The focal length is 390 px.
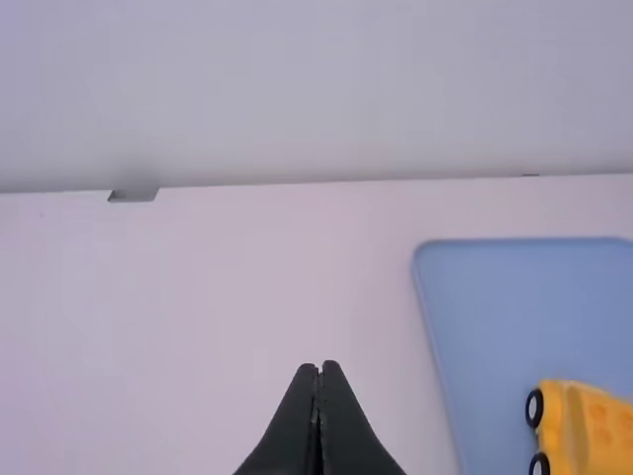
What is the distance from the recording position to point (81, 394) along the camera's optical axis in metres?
0.330

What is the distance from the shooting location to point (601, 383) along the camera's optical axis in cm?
32.9

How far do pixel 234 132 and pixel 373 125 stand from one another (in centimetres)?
18.6

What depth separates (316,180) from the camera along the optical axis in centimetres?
57.8

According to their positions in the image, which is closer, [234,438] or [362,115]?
[234,438]

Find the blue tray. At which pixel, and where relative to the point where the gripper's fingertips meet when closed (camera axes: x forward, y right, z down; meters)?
(495,327), offset (0.278, 0.171, 0.047)

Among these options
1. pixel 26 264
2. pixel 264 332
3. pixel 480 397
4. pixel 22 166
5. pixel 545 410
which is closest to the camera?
pixel 545 410

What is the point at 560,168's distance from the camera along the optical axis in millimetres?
575

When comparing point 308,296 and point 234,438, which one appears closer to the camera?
point 234,438

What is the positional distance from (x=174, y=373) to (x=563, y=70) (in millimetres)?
557

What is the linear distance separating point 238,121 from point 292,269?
220 mm

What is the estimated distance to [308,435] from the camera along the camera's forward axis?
6.2cm

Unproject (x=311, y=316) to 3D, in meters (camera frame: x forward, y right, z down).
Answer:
(0.387, -0.007, 0.074)

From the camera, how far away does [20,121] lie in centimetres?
50.3

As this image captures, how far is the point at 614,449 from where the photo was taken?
23.6 centimetres

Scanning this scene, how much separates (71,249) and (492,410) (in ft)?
1.568

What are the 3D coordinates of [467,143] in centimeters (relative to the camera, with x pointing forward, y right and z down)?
(54.3, 21.0, -13.8)

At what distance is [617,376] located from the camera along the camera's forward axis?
1.094 feet
